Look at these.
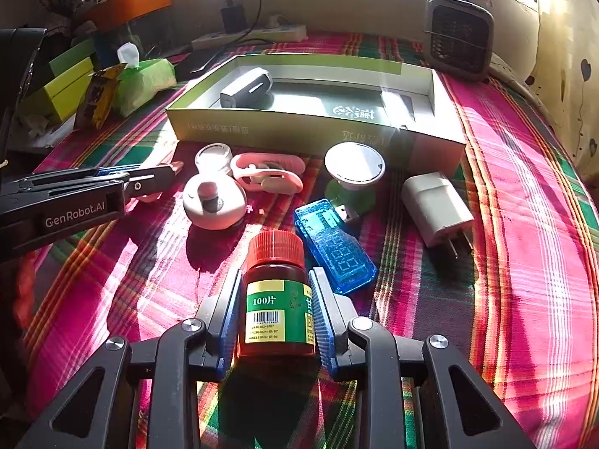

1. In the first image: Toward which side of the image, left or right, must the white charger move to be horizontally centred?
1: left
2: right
1
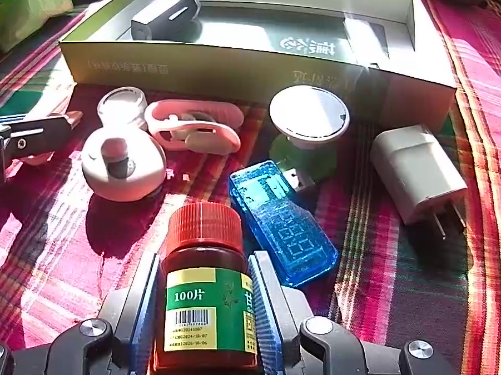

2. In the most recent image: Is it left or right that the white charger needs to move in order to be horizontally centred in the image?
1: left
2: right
1
